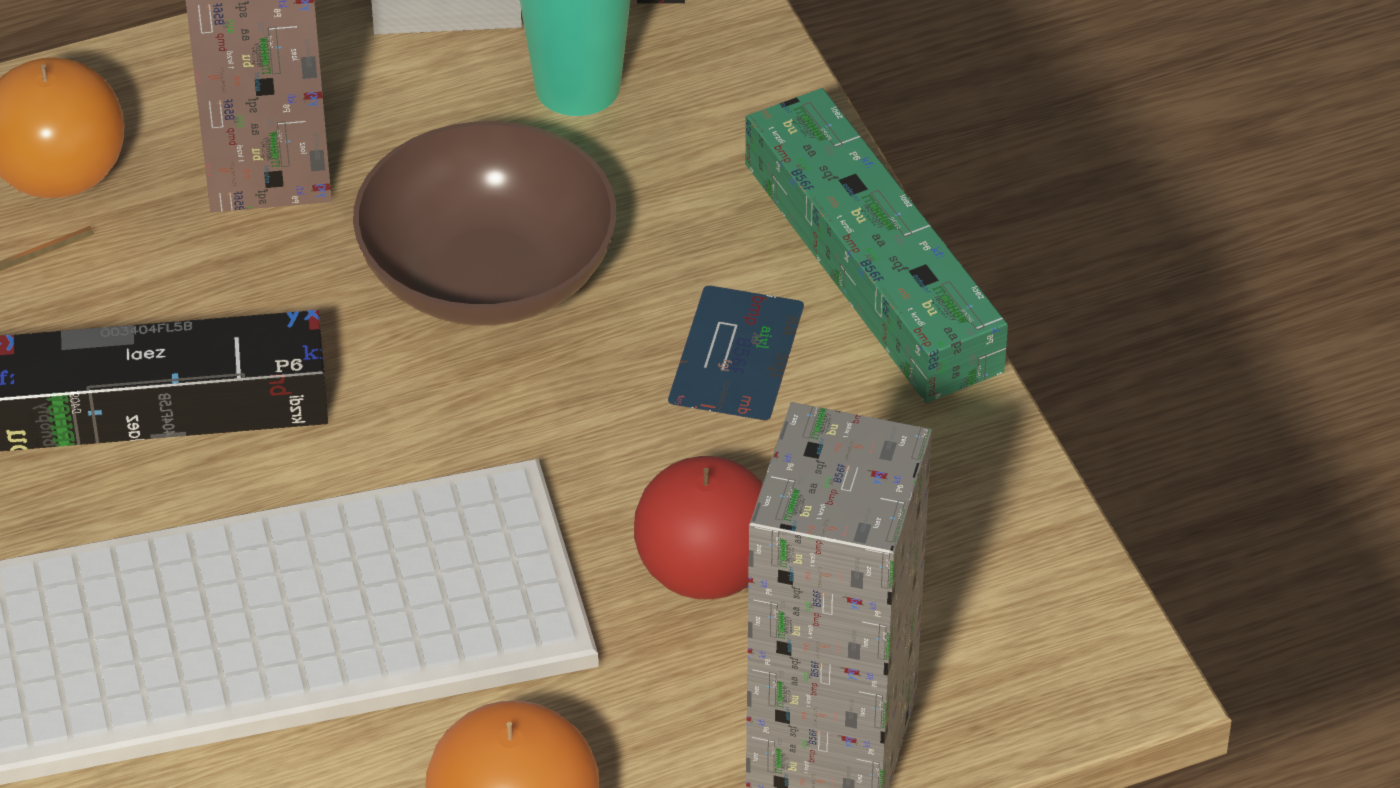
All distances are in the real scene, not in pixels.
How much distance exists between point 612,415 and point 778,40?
0.29 meters

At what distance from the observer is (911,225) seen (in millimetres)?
2298

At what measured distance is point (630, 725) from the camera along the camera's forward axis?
6.971ft

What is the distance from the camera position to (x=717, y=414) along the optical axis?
2260 mm

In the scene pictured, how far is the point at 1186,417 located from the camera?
10.356 ft

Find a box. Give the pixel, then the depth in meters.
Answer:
[835, 600], 1.979 meters

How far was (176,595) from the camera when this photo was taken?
2157 mm

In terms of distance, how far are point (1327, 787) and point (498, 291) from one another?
87.0 cm

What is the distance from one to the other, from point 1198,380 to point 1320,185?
225 millimetres

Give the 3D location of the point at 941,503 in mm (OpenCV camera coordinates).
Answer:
(121, 55, 2220)

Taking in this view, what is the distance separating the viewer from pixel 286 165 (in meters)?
2.34

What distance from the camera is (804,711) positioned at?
6.703 ft

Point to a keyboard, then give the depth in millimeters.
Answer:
(284, 619), 2147 millimeters

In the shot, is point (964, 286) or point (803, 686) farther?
point (964, 286)

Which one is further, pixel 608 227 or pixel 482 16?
pixel 482 16

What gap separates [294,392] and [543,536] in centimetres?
15.5

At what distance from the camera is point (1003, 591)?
2181mm

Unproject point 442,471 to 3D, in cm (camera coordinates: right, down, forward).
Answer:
(-13.0, 3.9, 223.4)

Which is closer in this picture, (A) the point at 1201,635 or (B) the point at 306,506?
(B) the point at 306,506
